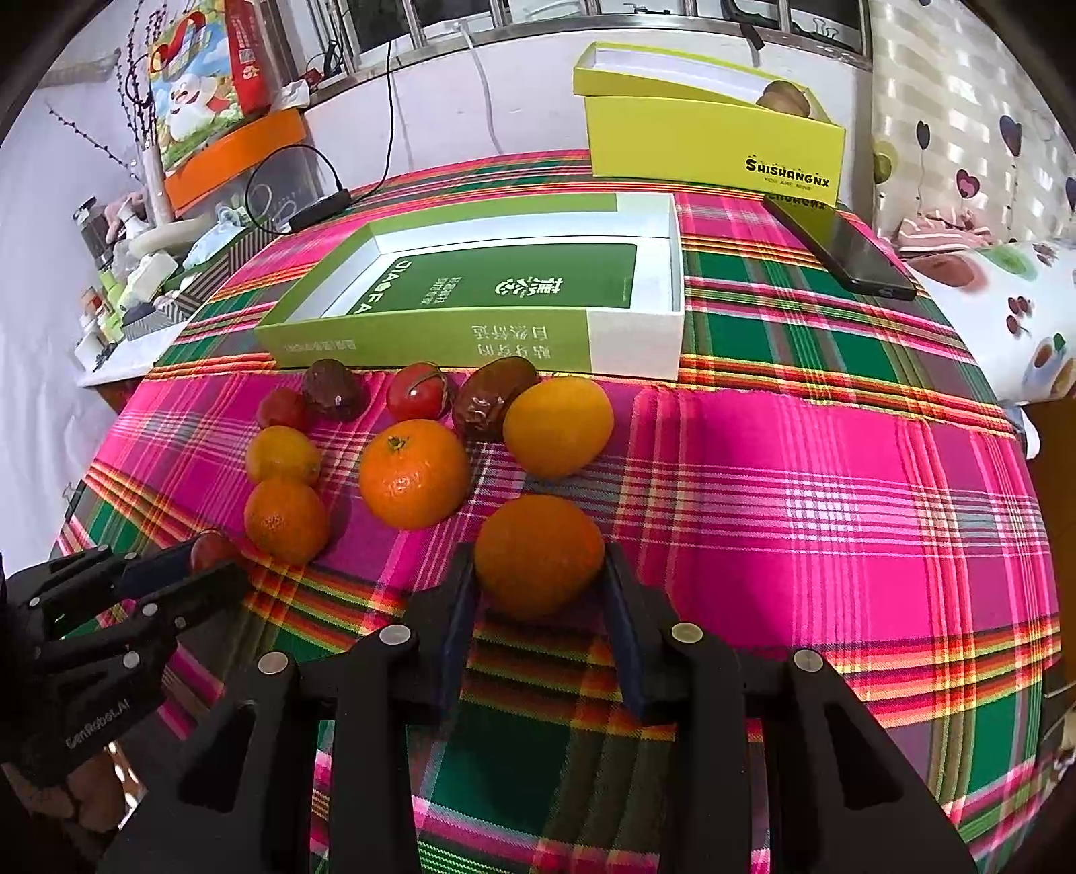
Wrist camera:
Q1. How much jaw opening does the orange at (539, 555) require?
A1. roughly 0.033m

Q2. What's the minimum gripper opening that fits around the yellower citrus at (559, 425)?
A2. roughly 0.038m

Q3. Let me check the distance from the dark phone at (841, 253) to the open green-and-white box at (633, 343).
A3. roughly 0.216m

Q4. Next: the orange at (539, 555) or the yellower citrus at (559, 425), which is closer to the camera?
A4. the orange

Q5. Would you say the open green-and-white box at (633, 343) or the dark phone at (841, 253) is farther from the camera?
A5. the dark phone

